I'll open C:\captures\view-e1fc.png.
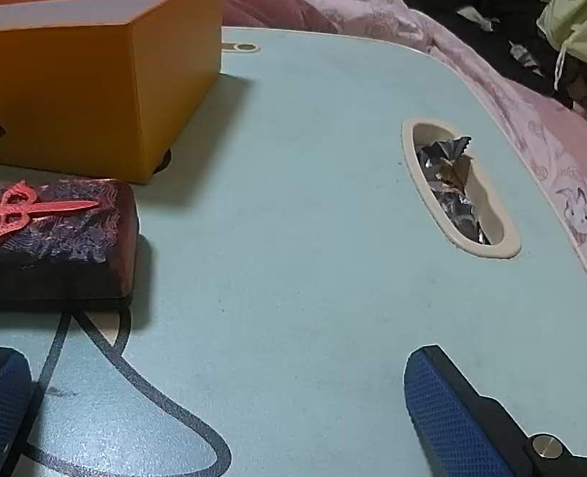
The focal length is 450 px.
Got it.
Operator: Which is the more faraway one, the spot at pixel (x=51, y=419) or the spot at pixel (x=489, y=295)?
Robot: the spot at pixel (x=489, y=295)
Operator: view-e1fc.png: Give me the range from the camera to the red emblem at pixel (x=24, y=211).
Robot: 11.4 centimetres
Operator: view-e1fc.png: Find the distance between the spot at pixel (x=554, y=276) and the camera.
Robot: 16.2 centimetres
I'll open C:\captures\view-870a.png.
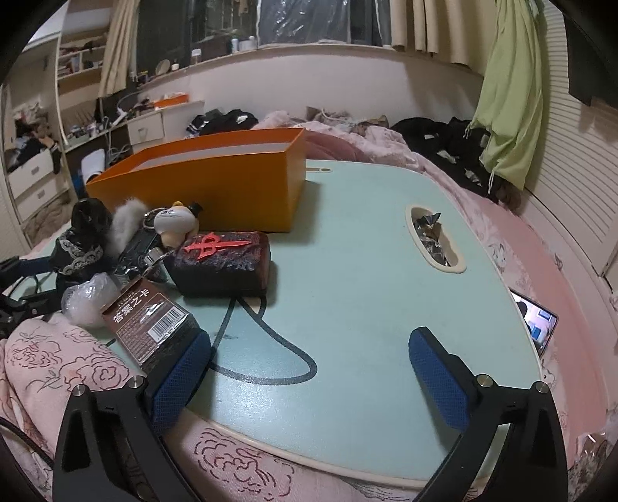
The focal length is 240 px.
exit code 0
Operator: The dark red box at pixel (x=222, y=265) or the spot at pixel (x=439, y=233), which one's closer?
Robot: the dark red box at pixel (x=222, y=265)
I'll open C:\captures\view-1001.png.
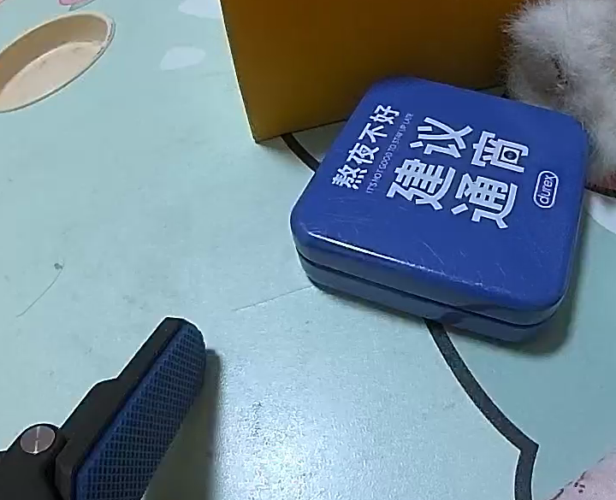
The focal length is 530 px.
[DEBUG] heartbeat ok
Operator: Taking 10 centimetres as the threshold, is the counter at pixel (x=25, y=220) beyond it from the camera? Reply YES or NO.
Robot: YES
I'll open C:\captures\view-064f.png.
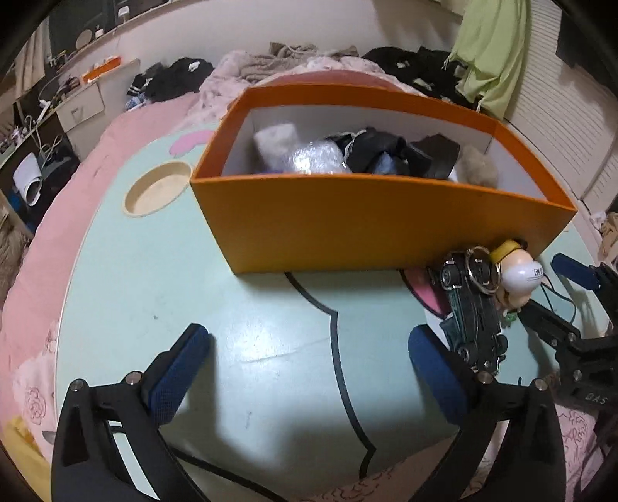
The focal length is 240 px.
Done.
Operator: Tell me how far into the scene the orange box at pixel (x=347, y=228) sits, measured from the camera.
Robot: 10.2 centimetres
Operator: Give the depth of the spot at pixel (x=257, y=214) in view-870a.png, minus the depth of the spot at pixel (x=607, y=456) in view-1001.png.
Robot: 8.5 centimetres
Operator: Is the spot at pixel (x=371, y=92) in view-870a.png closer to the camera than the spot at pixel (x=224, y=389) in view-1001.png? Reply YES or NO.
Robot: NO
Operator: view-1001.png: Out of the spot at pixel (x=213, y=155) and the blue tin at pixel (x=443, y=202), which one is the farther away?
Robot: the spot at pixel (x=213, y=155)
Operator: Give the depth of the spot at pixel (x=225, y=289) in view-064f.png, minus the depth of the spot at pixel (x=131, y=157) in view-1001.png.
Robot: -4.5 centimetres
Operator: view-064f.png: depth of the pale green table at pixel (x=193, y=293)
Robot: 12.7 centimetres
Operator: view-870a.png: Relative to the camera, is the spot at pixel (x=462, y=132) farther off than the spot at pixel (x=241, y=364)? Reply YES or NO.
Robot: YES
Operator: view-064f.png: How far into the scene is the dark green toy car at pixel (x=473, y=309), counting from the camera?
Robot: 9.8 centimetres
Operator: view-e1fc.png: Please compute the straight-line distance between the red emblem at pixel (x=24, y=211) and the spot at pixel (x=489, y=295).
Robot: 15.7 centimetres
